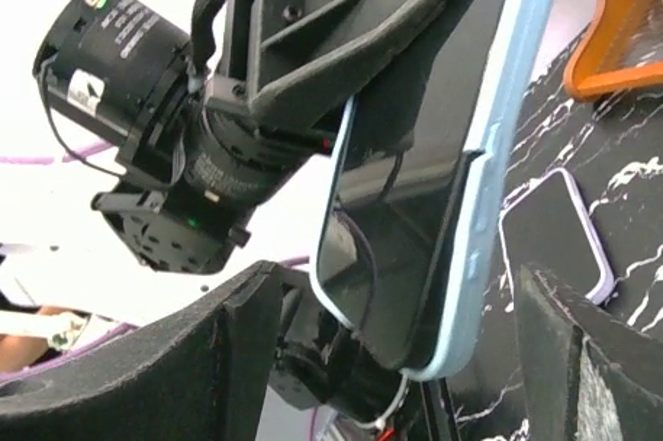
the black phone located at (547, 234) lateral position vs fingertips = 4.0 inches right.
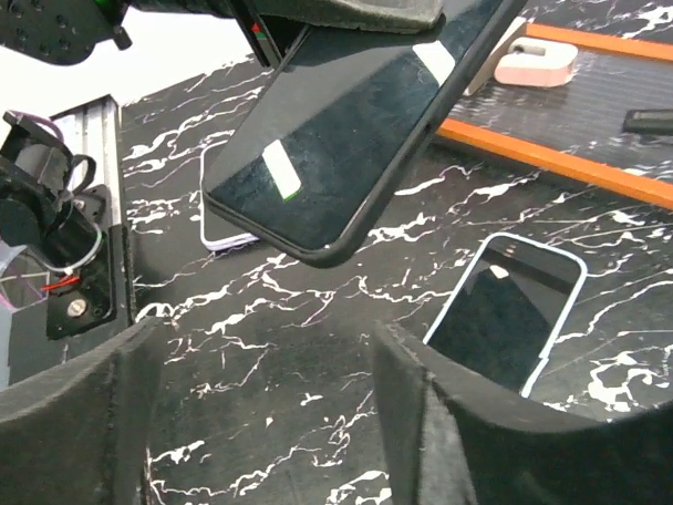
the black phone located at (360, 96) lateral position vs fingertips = 1.4 inches right.
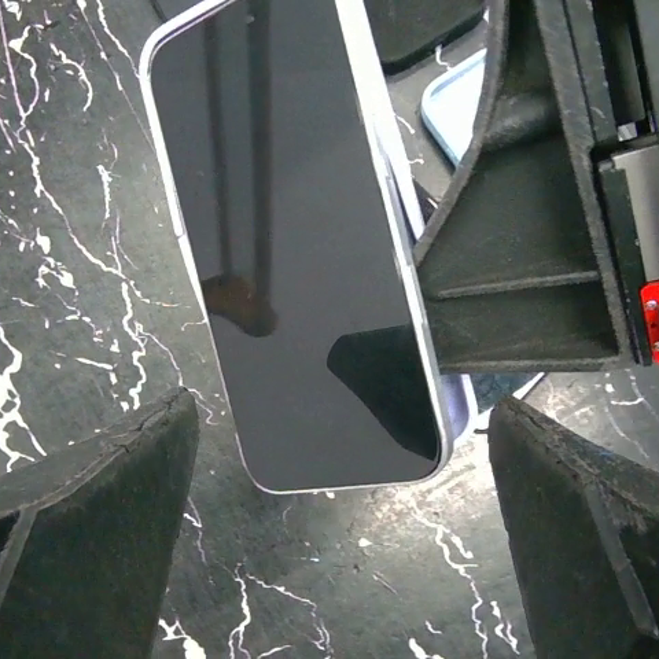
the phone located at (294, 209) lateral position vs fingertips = 0.6 inches left.
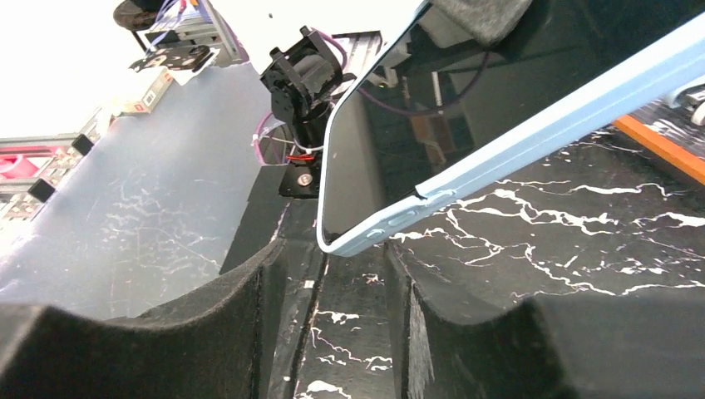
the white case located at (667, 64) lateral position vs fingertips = 2.2 inches right.
